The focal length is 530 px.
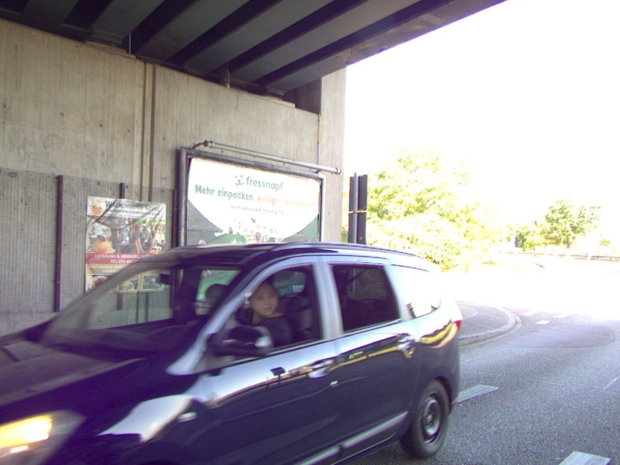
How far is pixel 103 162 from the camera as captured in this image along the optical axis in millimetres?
8209

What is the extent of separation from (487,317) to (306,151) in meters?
6.54

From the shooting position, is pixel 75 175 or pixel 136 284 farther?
pixel 75 175

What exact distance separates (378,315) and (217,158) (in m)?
6.32

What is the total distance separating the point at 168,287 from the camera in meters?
3.17

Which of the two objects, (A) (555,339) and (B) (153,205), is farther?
(A) (555,339)

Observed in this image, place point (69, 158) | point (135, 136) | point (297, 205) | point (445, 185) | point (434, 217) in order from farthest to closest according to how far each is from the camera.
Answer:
point (445, 185), point (434, 217), point (297, 205), point (135, 136), point (69, 158)

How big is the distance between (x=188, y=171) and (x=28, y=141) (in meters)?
2.74

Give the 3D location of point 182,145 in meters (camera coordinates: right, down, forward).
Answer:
(-2.26, -1.49, 9.25)

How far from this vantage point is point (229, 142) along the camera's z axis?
33.5 ft

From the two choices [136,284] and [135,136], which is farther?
[135,136]

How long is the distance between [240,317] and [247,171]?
6.61m

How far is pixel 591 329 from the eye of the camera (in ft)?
44.8

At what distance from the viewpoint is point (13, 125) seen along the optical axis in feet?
23.5

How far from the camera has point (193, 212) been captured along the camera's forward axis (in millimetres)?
9354

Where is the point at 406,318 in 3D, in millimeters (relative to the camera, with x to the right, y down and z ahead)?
(716, 626, 4166)

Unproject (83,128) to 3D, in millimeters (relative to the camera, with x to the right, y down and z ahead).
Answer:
(-3533, -1575, 7980)

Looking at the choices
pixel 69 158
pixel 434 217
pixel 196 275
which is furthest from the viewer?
pixel 434 217

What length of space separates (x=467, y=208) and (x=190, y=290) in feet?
186

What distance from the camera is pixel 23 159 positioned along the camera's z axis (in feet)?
23.8

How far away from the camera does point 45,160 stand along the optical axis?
7.48 meters

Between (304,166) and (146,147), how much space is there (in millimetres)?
3860

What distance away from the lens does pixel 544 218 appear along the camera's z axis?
214 ft
